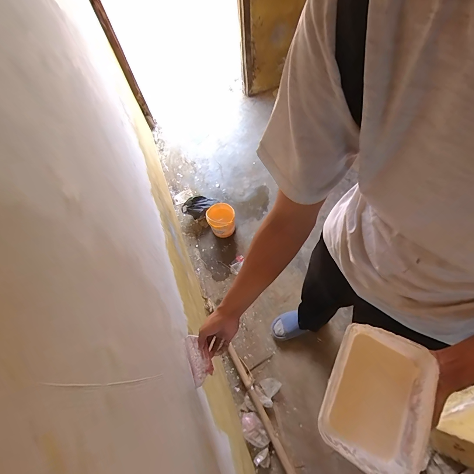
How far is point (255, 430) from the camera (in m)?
1.122
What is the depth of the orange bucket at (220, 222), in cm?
150.9
